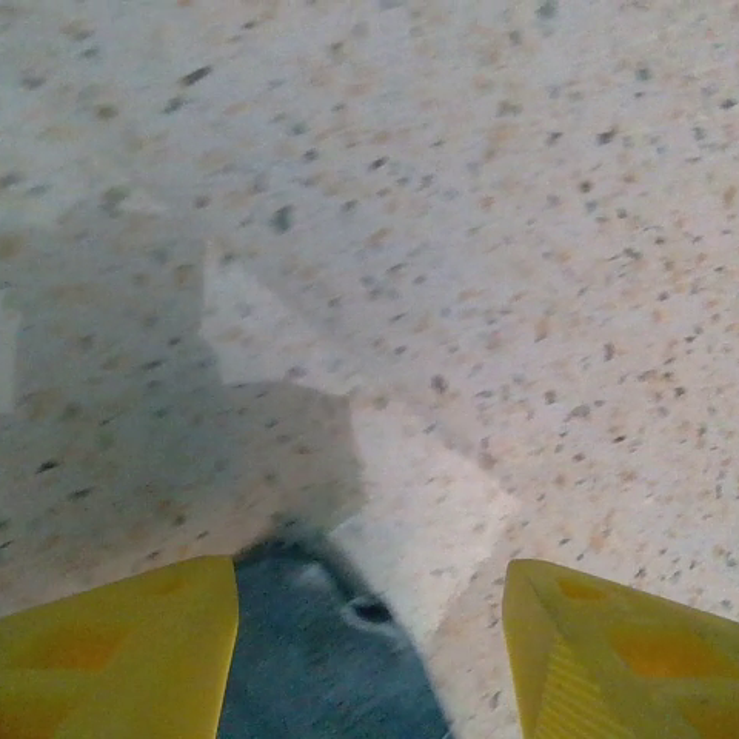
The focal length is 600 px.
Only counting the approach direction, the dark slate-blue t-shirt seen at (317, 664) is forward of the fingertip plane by 1 centimeter.
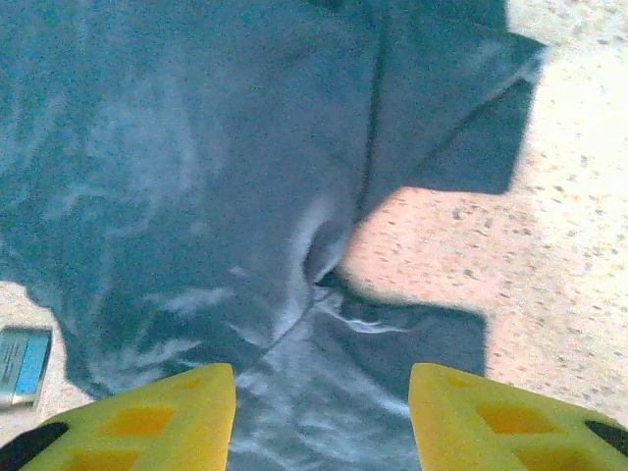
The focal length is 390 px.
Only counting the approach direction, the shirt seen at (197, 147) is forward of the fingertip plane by 19 centimeters.
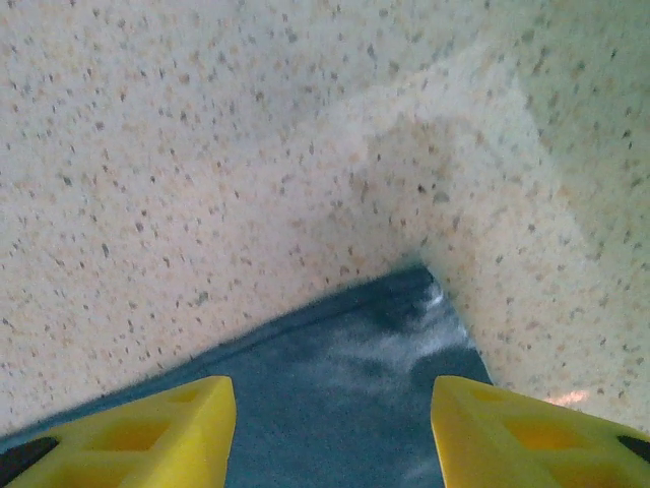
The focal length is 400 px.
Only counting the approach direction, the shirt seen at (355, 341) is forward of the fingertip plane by 5 centimeters.
